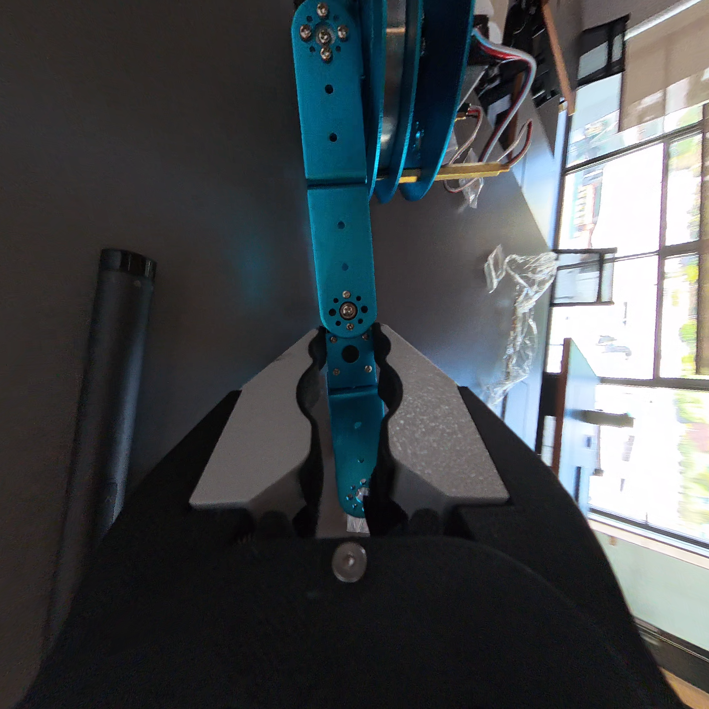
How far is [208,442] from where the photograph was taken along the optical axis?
0.077 meters

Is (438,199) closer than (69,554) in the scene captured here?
No

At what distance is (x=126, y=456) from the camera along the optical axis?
0.110 m

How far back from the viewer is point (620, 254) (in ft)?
9.730

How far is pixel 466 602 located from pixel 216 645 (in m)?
0.037

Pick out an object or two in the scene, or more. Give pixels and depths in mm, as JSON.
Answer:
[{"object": "black rod", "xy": [115, 364], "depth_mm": 105}, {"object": "blue link", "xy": [341, 230], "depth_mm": 126}, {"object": "plates", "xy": [433, 96], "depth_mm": 120}]

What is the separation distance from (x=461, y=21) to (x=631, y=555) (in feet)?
12.511

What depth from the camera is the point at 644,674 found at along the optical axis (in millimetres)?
42

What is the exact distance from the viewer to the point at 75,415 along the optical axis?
0.108 metres

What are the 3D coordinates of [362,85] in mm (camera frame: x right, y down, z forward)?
(3, -107, 118)

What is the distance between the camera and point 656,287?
2.721 meters

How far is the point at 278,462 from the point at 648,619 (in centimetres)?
392.4

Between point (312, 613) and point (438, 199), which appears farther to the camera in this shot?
point (438, 199)

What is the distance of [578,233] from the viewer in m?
3.291

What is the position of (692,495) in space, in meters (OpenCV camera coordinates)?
(2.622, 1.095, 2.307)

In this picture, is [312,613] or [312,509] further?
[312,509]

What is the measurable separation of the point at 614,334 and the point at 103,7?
3778mm

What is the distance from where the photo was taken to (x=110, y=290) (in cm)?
10.4
